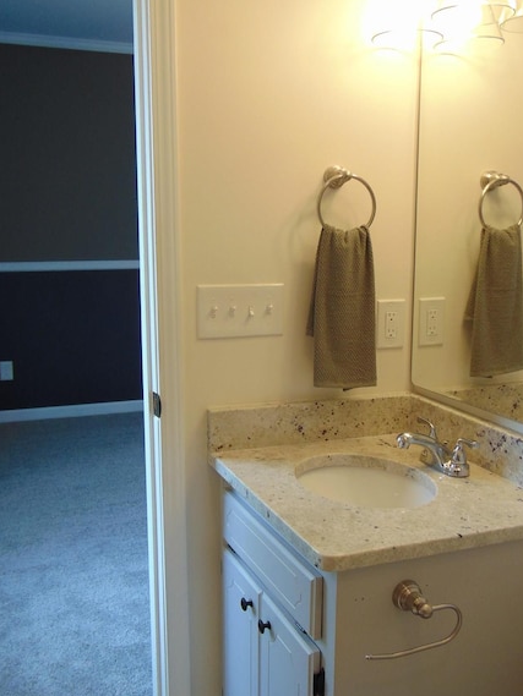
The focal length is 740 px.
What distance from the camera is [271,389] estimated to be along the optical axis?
1854 millimetres

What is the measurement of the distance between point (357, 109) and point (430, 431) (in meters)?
0.81

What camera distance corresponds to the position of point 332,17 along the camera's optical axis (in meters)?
1.76

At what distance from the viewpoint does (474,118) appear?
1.71m

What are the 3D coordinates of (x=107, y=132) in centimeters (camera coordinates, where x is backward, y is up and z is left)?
(-488, 141, 101)

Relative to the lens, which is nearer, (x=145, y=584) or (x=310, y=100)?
(x=310, y=100)

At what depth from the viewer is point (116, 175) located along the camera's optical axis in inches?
195

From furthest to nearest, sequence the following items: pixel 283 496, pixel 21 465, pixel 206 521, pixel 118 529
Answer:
pixel 21 465, pixel 118 529, pixel 206 521, pixel 283 496

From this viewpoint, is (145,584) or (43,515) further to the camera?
(43,515)

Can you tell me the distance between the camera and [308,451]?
1805mm

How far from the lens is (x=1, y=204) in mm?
4728

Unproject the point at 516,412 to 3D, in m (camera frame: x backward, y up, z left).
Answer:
(-1.62, -0.14, -0.56)

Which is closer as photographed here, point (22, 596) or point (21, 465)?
point (22, 596)

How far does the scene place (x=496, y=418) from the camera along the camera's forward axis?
5.52 ft

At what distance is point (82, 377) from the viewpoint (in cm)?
509

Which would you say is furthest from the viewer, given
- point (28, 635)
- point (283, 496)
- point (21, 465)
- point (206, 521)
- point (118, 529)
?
point (21, 465)

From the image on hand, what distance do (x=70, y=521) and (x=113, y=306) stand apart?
79.5 inches

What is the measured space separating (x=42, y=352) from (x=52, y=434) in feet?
1.96

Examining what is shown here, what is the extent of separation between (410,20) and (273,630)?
56.5 inches

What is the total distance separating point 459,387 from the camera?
181 centimetres

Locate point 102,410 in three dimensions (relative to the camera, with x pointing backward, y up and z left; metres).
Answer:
(-5.18, -0.44, 1.11)

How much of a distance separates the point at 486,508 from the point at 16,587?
6.56 ft

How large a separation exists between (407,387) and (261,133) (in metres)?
0.77
